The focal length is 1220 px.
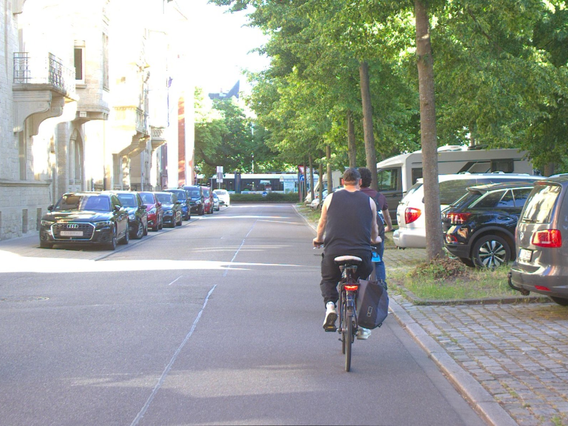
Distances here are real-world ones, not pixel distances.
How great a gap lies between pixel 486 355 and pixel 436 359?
0.47 m

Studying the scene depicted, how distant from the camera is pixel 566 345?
11432mm

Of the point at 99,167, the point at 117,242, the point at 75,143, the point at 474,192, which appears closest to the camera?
the point at 474,192

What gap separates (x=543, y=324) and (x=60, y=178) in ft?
97.8

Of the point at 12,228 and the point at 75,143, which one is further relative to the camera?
the point at 75,143

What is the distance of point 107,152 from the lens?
55887 millimetres

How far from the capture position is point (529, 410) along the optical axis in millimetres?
8494

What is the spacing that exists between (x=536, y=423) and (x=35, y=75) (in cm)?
3159

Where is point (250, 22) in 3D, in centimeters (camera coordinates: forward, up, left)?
(3134, 487, 87)

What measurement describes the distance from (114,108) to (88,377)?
123 feet

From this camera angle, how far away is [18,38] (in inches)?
1393

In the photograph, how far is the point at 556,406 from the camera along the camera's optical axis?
8.48 metres

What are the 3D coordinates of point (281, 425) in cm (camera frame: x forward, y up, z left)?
(789, -137, 1)

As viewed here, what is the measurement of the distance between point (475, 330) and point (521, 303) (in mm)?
2671

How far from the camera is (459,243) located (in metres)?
21.4

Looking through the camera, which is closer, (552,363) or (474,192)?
(552,363)

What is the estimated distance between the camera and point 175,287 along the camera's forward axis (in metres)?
18.0

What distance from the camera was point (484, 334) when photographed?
12.5 m

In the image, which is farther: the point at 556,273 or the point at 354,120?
the point at 354,120

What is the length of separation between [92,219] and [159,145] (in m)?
44.2

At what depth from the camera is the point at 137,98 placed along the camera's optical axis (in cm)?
5755

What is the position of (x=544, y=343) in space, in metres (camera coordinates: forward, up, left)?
(11.86, -1.26, -2.54)

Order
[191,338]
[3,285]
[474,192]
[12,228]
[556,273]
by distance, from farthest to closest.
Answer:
[12,228], [474,192], [3,285], [556,273], [191,338]
